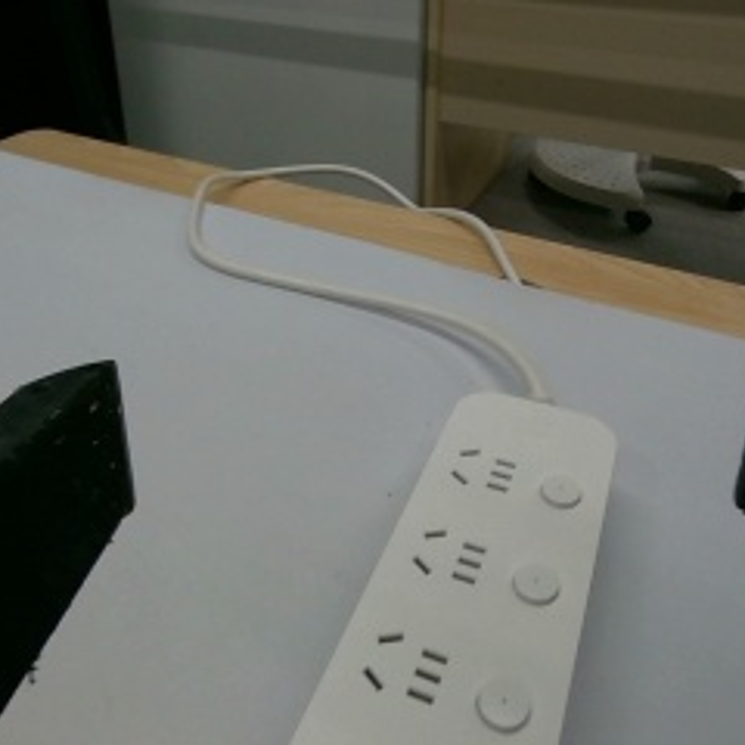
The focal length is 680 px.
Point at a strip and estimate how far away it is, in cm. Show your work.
Pixel: (476, 606)
Opposite edges: (376, 565), (586, 607)
Size in pixels = sqrt((586 - 376)^2 + (607 - 565)^2) = 214 px
True size ≈ 6.8 cm
Distance from the camera = focal length * true size / size in pixels = 680 * 6.8 / 214 = 21.6 cm
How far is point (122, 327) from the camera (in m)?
0.387
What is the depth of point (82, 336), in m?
0.381
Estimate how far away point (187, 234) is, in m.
0.475
